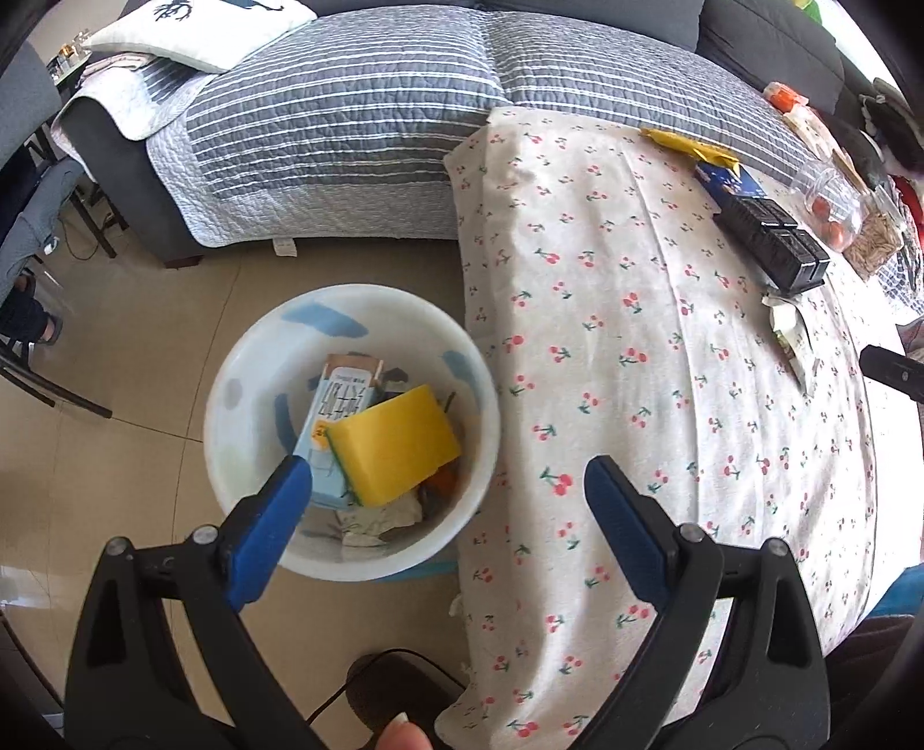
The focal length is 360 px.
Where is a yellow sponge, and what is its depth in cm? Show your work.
Position in the image: (396, 443)
Endpoints: (377, 405), (413, 487)
Span in pixels = √((413 − 377)² + (487 − 405)²) = 90 px
Real span ≈ 5.9 cm
Distance = focal length × real span / span in pixels = 360 × 5.9 / 90 = 23.6 cm
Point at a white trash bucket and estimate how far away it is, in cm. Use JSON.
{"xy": [264, 386], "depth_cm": 24.5}
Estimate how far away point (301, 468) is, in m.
0.099
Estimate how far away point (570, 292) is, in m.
0.221
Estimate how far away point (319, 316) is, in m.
0.243
